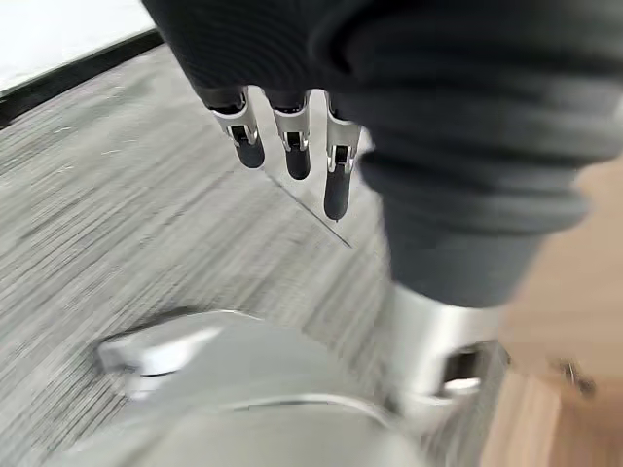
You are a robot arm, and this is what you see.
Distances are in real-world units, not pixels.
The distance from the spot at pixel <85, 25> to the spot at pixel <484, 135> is 796 millimeters.
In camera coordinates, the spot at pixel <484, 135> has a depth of 63 millimeters.
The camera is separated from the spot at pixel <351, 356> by 656 millimeters.
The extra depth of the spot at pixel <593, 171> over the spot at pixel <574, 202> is 379 millimeters.
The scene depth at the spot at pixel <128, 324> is 538 millimeters.
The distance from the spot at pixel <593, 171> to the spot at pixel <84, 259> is 837 millimeters.
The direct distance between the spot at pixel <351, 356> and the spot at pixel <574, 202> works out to 629 millimeters.
